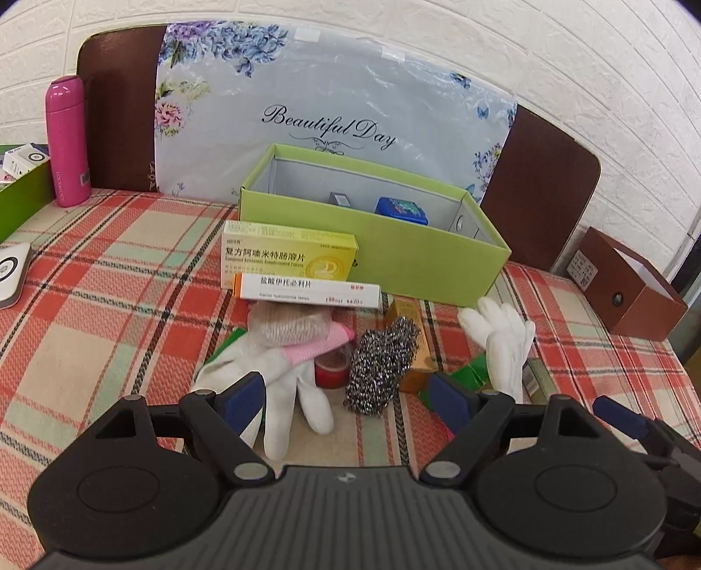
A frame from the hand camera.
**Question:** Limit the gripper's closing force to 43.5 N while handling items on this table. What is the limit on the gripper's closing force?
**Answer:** The gripper's closing force is limited to 43.5 N.

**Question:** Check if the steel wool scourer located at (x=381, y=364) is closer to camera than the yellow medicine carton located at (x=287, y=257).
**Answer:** Yes

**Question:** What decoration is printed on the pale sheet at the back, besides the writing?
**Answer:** Flowers and butterflies

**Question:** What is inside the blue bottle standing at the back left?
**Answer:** The bottle at the back left is pink, not blue, and its contents can't be seen.

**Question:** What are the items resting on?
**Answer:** They are on a table covered with a cloth, in front of a white brick-patterned wall.

